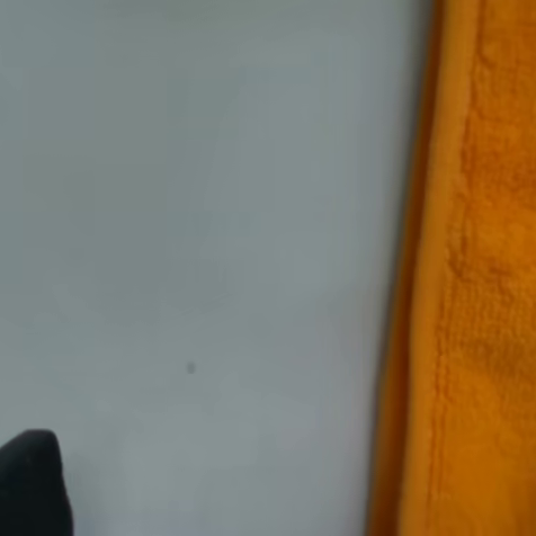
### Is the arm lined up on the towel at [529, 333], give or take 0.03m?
No

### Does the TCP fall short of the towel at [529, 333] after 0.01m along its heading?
Yes

